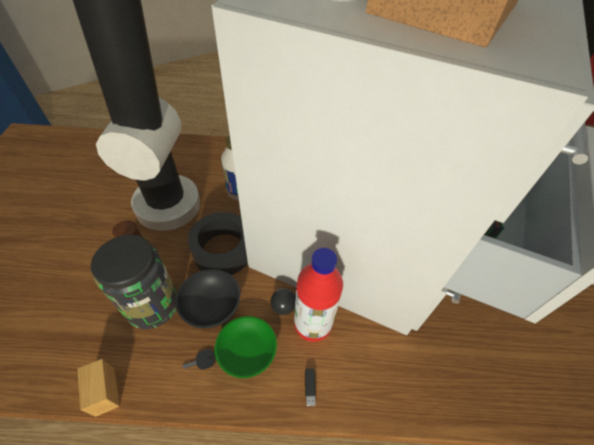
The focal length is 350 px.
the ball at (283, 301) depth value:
21.7 inches
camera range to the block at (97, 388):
18.1 inches
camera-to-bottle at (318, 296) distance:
17.4 inches
